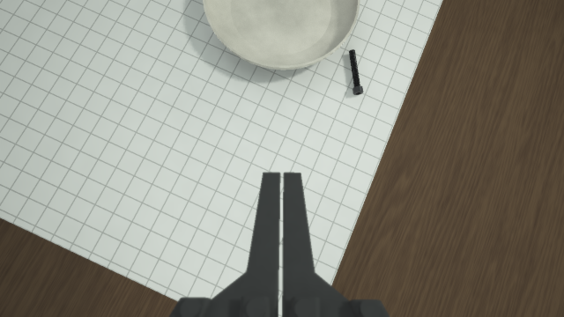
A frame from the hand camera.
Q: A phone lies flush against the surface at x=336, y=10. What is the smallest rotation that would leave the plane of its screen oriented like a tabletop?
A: approx. 21°
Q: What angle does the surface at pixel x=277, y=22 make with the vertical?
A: approx. 90°
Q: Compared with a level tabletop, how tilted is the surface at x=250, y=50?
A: approx. 23°
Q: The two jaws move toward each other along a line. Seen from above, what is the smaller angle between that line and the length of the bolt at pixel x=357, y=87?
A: approx. 84°
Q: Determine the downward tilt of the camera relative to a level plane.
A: approx. 80°
